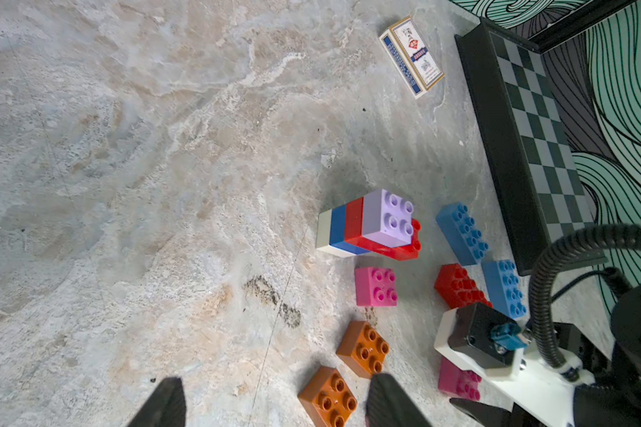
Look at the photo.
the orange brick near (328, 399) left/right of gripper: right
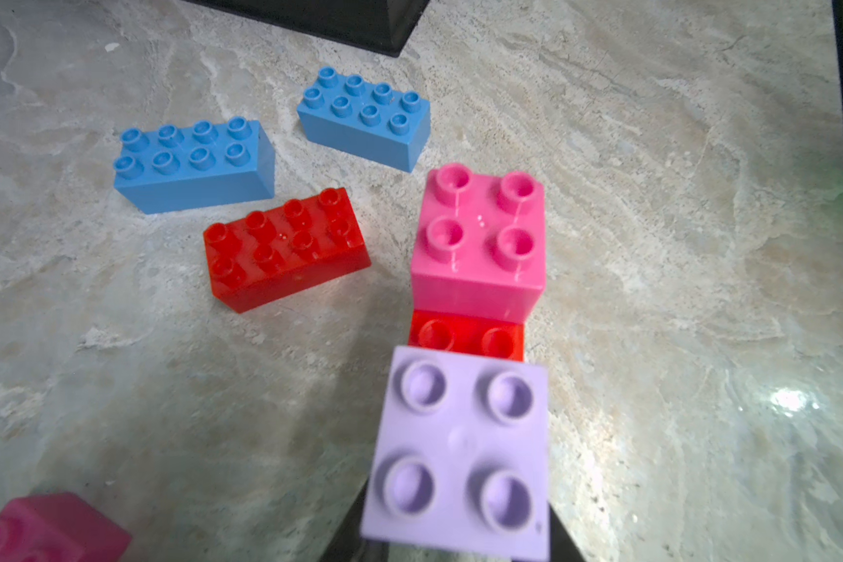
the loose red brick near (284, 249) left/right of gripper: left
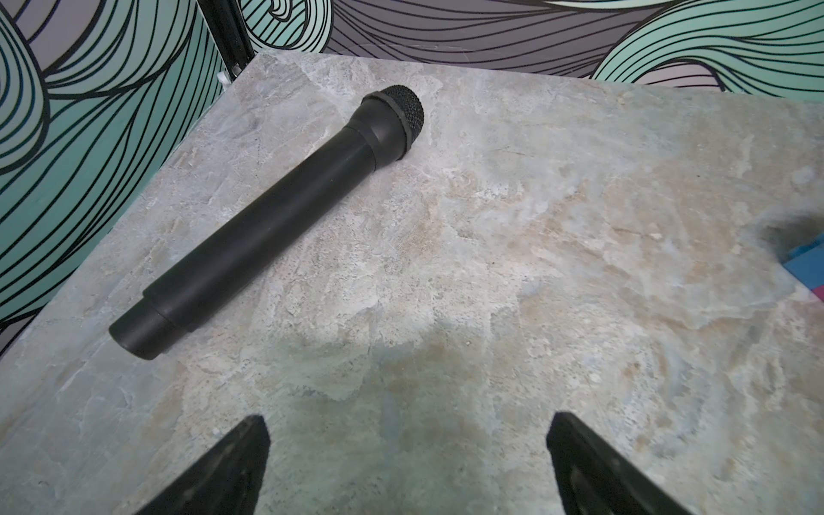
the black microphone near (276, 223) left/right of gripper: left
